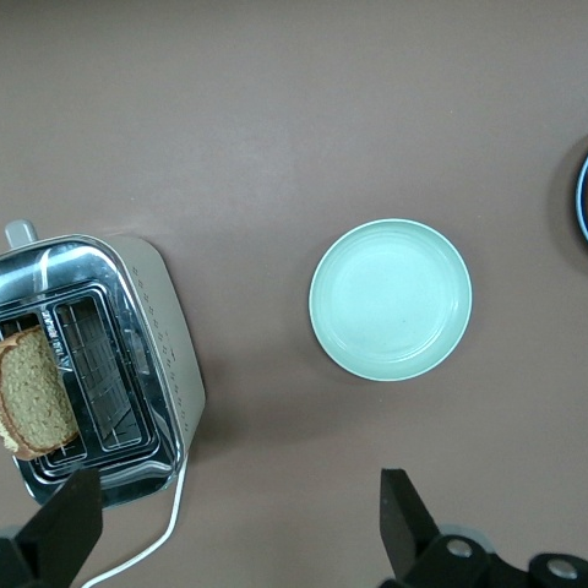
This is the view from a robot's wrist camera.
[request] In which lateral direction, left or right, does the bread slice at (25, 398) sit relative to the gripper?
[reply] left
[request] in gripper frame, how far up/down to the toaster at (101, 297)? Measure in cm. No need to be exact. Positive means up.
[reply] 4
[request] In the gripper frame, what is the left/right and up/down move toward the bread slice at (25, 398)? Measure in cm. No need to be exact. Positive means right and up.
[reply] [-20, -4]
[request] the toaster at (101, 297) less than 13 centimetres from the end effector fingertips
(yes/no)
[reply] no
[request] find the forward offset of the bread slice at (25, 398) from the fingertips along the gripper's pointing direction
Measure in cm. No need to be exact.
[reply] 23
